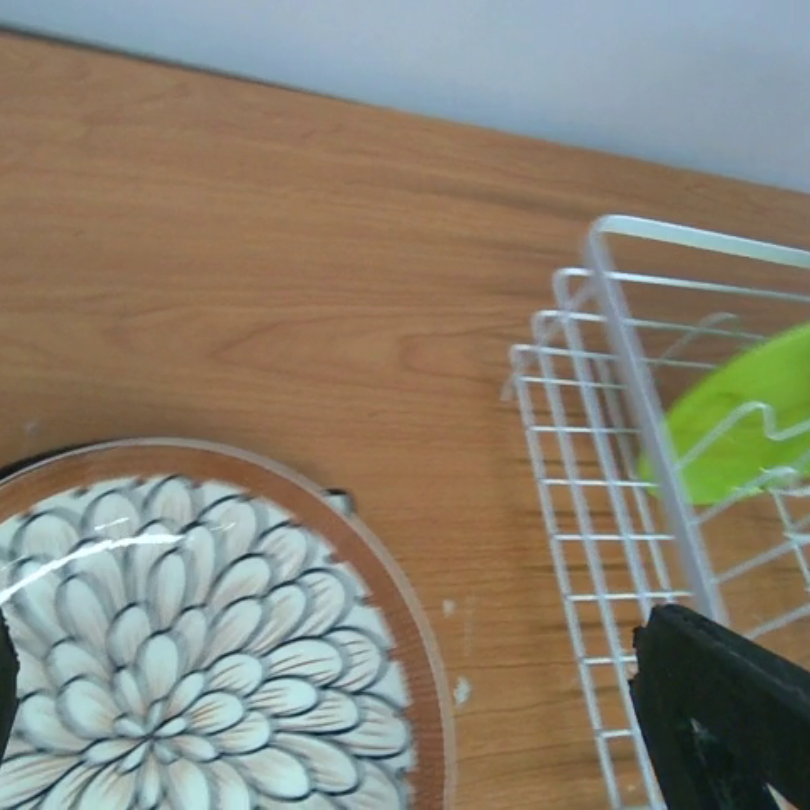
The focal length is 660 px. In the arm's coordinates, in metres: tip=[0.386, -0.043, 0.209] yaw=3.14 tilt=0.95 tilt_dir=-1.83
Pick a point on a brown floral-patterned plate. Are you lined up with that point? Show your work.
Brown floral-patterned plate: at (183, 642)
Going straight down, the gripper lands at: (165, 704)
Gap right in the picture ≈ 0.004 m
Gap up in the picture ≈ 0.022 m
Picture right, in the arm's axes = (cos(yaw), sin(yaw)) = (cos(3.14), sin(3.14)) = (-1.000, 0.002)
Picture up, in the arm's axes = (-sin(yaw), cos(yaw)) = (-0.002, -1.000)
Move = gap right * picture right + gap up * picture up = 0.004 * (-1.000, 0.002) + 0.022 * (-0.002, -1.000) = (-0.004, -0.022) m
New position = tip + move = (0.386, -0.043) + (-0.004, -0.022) = (0.382, -0.065) m
Length of the move = sqrt((-0.004)^2 + (-0.022)^2) = 0.022 m
Lined up (within 0.02 m)? 0.022 >= 0.02, so no
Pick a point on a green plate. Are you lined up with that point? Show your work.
Green plate: at (790, 375)
Going straight down, the gripper lands at: (165, 704)
Gap right in the picture ≈ 0.275 m
Gap up in the picture ≈ 0.144 m
Picture right, in the arm's axes = (cos(yaw), sin(yaw)) = (cos(3.14), sin(3.14)) = (-1.000, 0.002)
Picture up, in the arm's axes = (-sin(yaw), cos(yaw)) = (-0.002, -1.000)
Move = gap right * picture right + gap up * picture up = 0.275 * (-1.000, 0.002) + 0.144 * (-0.002, -1.000) = (-0.275, -0.143) m
New position = tip + move = (0.386, -0.043) + (-0.275, -0.143) = (0.111, -0.186) m
Length of the move = sqrt((-0.275)^2 + (-0.143)^2) = 0.310 m
Lined up (within 0.02 m)? 0.310 >= 0.02, so no
